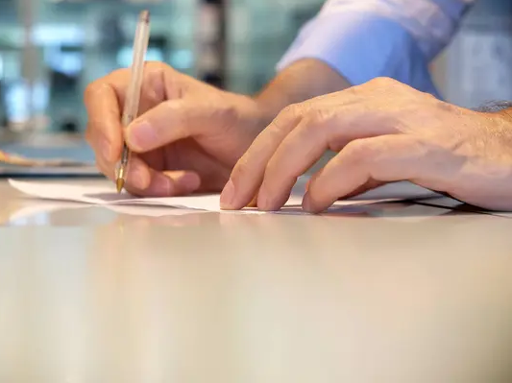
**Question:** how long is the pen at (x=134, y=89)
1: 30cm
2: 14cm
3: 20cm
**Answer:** 2

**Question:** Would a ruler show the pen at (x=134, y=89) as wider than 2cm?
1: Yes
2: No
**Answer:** 2

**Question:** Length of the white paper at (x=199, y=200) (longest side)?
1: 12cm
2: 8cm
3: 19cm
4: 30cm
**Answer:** 4

